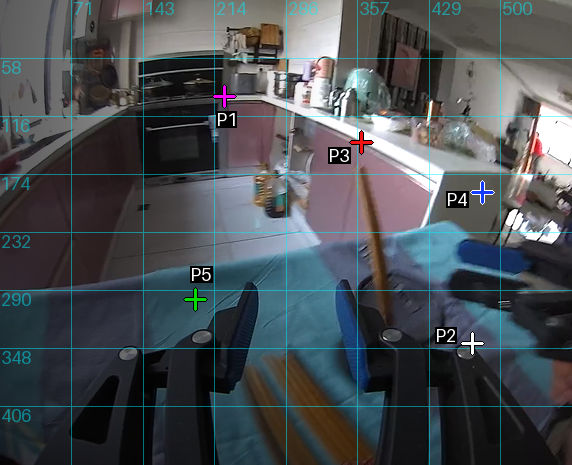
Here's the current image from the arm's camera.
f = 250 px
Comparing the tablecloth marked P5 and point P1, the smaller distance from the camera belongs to the tablecloth marked P5.
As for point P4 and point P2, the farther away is point P4.
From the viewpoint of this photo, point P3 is 0.95 m away.
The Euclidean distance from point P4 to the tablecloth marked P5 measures 0.96 m.
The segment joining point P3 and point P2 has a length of 0.87 m.
